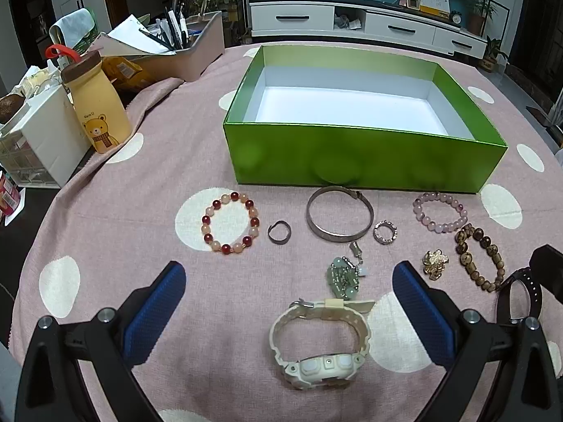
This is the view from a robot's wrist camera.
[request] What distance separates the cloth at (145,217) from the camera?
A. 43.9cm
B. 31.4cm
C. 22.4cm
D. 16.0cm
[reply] C
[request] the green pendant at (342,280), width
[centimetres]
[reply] 2.2cm
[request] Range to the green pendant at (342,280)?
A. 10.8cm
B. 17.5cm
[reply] B
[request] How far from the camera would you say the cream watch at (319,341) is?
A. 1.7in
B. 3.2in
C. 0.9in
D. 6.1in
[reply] D
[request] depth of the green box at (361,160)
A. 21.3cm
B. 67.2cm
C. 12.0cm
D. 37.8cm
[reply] A
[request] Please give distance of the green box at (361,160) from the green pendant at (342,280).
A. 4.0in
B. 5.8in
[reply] A
